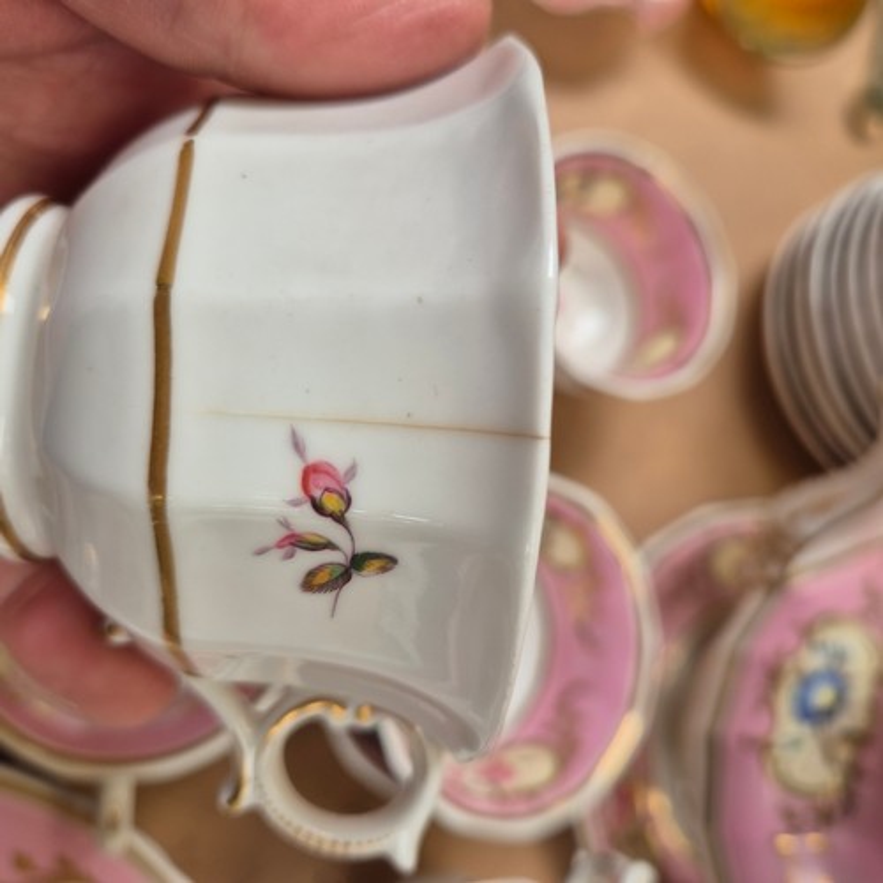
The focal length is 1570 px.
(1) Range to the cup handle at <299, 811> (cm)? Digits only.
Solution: 19.1
